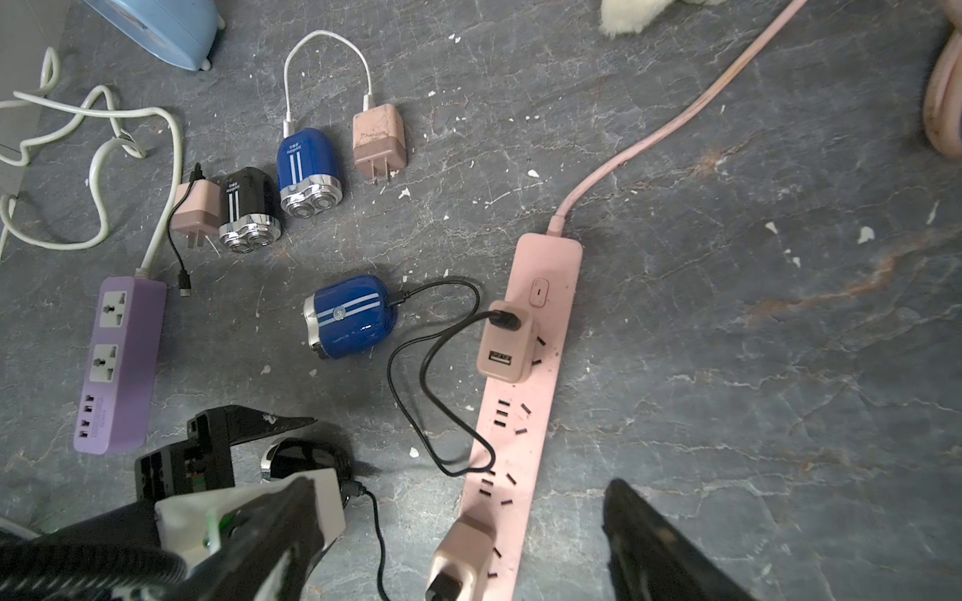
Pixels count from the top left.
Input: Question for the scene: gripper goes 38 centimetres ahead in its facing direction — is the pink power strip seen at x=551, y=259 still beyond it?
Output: no
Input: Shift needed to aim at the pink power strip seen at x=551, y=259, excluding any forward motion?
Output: right by 5.8 centimetres; up by 0.9 centimetres
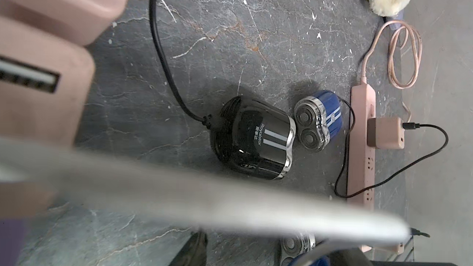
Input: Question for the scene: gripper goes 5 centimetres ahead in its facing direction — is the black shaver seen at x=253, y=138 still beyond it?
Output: yes
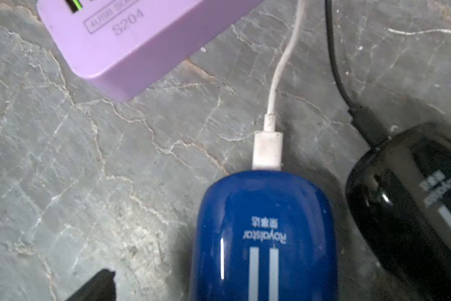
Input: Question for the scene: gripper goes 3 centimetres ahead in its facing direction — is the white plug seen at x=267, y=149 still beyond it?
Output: yes
